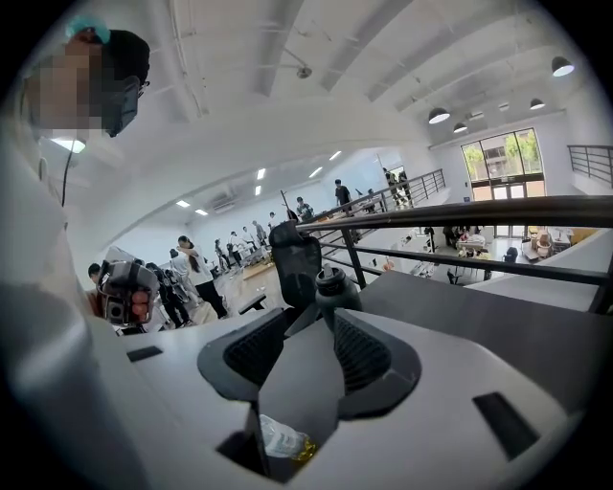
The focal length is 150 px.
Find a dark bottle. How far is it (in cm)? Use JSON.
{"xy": [337, 291], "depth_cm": 39.0}
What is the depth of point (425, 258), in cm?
55.1
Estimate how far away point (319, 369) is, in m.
0.336
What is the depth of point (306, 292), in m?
1.014
